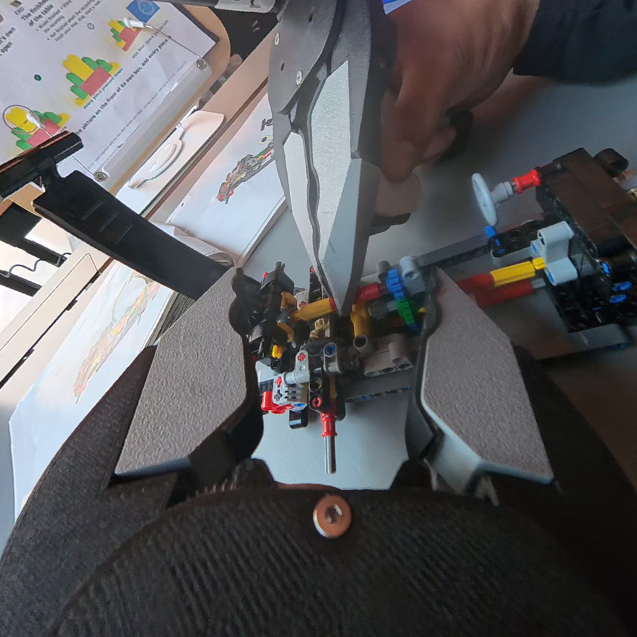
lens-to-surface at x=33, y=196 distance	36.4 centimeters
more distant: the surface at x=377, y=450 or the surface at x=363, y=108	The surface at x=377, y=450
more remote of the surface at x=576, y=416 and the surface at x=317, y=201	The surface at x=317, y=201
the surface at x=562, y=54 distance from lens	15.5 centimeters
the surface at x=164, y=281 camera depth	13.9 centimeters
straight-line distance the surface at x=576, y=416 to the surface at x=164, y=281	14.9 centimeters
